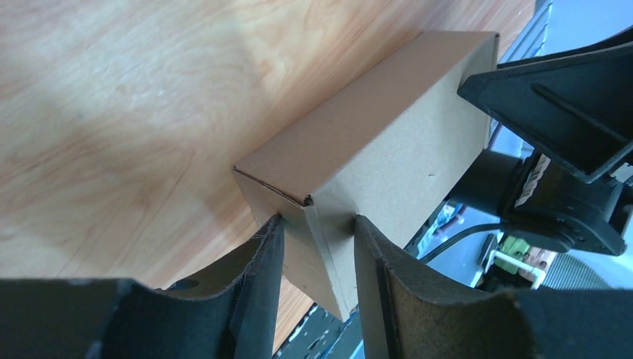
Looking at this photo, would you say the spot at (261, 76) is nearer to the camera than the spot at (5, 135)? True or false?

False

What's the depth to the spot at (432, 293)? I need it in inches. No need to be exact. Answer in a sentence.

Along the camera's viewing axis, the spot at (432, 293) is 3 inches out.

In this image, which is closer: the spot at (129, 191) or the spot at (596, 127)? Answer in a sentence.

Of the spot at (129, 191) and the spot at (596, 127), the lower depth value goes to the spot at (129, 191).

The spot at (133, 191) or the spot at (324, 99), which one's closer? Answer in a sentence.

In the depth comparison of the spot at (324, 99) and the spot at (133, 191), the closer one is the spot at (133, 191).

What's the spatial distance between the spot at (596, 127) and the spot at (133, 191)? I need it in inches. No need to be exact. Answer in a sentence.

The actual distance between the spot at (596, 127) and the spot at (133, 191) is close to 8 inches.

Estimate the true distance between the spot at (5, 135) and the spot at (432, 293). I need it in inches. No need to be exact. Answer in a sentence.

Measured in 3D, the distance from the spot at (5, 135) to the spot at (432, 293) is 5 inches.

